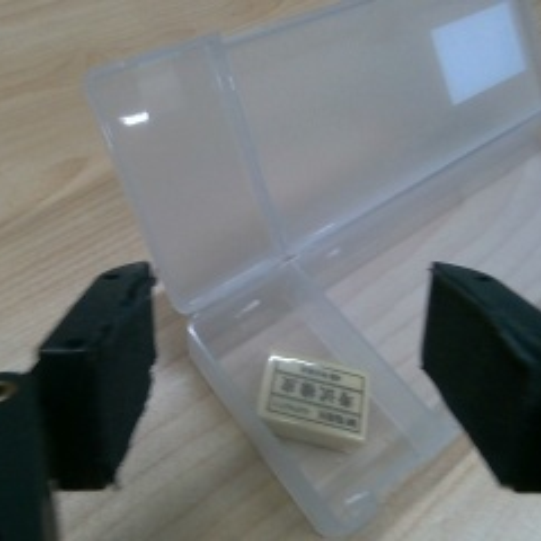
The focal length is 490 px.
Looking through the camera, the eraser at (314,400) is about 14.7 cm away.
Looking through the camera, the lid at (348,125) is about 17.5 cm away.
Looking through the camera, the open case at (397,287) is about 18.7 cm away.
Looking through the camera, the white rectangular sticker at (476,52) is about 20.9 cm away.
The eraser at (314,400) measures 3.3 cm across.
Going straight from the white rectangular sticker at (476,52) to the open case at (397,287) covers 11.1 cm.
